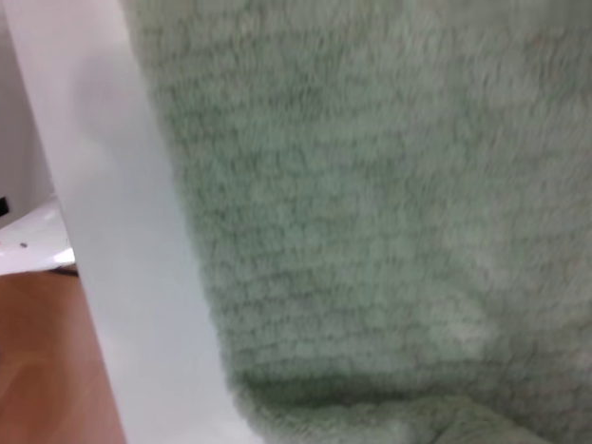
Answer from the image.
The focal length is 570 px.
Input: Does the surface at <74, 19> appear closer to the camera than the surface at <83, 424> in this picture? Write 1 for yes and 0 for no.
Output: 1
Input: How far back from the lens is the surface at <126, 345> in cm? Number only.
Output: 23.0
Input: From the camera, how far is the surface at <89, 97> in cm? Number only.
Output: 20.3
